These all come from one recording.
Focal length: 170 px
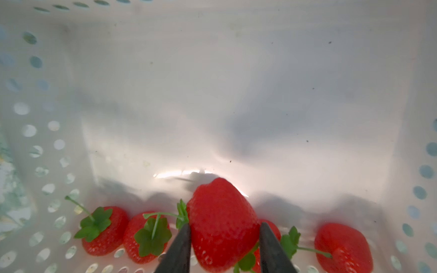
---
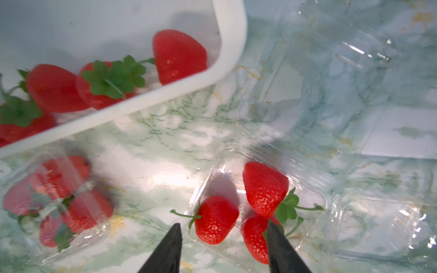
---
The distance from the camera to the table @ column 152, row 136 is 17 centimetres.
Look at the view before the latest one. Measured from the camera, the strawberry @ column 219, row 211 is 9 centimetres away.
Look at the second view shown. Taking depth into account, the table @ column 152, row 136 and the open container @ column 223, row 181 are 8 centimetres apart.
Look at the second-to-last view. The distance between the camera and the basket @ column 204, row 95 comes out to 13 centimetres.
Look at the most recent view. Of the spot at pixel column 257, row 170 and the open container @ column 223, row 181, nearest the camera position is the spot at pixel column 257, row 170.
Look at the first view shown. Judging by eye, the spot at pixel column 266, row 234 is 7 centimetres from the camera.
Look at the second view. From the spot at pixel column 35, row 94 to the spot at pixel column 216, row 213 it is 18 centimetres.
